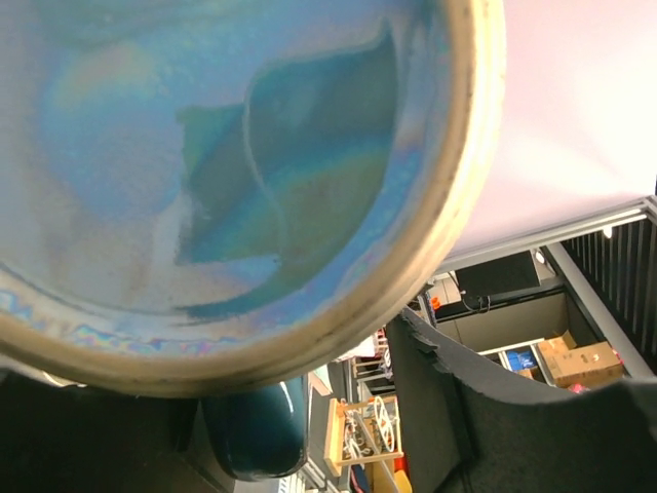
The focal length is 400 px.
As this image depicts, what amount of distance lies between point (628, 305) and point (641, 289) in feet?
0.931

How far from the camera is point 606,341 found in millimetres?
3571

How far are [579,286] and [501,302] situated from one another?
0.779m

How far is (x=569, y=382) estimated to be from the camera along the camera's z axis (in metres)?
3.372

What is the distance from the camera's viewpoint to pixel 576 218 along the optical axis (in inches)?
34.76

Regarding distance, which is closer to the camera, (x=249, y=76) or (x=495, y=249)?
(x=249, y=76)

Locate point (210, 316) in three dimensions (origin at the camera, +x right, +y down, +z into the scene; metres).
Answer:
(-0.018, 0.010, 0.059)

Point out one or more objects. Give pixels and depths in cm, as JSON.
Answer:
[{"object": "pale panel", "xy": [575, 103], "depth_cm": 73.5}, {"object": "dark screen", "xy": [500, 275], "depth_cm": 102.6}]

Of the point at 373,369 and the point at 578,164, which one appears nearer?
the point at 578,164

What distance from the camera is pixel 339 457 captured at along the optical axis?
3054 mm

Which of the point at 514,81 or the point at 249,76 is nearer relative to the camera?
the point at 249,76

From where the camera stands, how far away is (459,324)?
4.476 m

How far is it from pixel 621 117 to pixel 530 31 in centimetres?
25.9

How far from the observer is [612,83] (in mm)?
713

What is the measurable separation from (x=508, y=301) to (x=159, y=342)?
4802mm

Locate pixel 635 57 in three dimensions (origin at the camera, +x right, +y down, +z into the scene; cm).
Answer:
(53.0, -33.5, 68.7)

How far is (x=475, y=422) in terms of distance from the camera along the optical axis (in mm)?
61

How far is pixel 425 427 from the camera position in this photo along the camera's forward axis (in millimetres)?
83
